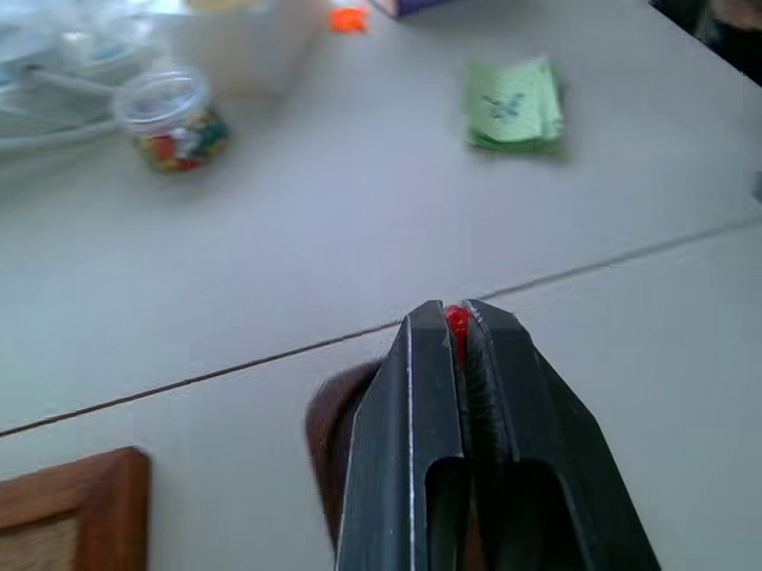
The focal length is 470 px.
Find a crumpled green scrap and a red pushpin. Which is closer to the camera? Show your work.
Crumpled green scrap: pixel (516, 105), depth ≈ 28.9 cm
Red pushpin: pixel (457, 319), depth ≈ 8.8 cm
Compare the depths: 8.8 < 28.9
Closer to the camera: red pushpin
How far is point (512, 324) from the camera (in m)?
0.078
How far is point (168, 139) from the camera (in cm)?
28.4
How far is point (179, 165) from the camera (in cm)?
29.5
